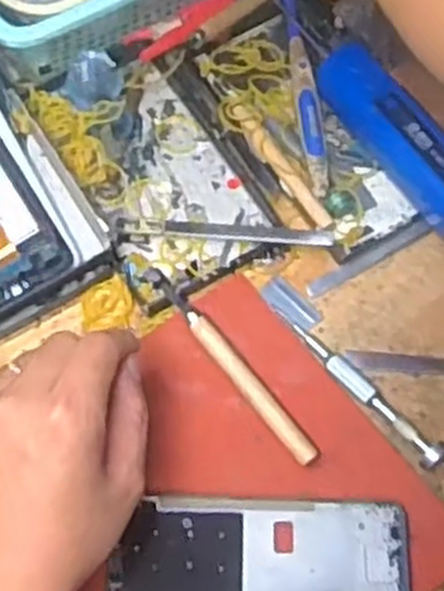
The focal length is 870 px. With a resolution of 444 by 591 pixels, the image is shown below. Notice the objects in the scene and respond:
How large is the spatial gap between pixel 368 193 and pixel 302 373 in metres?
0.131

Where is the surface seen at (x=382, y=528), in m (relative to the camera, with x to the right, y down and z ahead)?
(0.083, 0.120, 0.445)

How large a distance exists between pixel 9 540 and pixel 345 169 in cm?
31.1

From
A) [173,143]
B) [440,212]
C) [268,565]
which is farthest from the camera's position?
[173,143]

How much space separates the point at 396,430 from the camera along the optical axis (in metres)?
0.473

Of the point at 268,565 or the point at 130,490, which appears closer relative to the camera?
the point at 130,490

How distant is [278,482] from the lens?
0.459 meters

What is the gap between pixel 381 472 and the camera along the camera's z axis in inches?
18.21

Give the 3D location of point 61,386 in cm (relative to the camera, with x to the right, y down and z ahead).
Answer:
(-7.1, 4.0, 38.1)

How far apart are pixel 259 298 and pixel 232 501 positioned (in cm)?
12.2

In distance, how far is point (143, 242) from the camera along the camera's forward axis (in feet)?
1.715

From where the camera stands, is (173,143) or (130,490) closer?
(130,490)

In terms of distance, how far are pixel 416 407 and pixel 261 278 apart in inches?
4.59

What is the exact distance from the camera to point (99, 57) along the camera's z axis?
1.836ft

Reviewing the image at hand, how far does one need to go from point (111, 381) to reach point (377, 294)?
0.632ft

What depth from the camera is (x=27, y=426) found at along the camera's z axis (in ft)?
1.208

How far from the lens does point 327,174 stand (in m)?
0.518

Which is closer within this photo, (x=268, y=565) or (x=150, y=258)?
(x=268, y=565)

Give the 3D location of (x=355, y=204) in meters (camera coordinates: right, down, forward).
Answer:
(0.081, -0.055, 0.532)

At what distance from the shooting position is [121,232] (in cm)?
52.3

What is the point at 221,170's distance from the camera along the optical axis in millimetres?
546

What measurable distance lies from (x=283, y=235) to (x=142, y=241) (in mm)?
85

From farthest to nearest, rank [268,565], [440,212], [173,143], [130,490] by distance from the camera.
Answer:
[173,143] > [440,212] > [268,565] > [130,490]
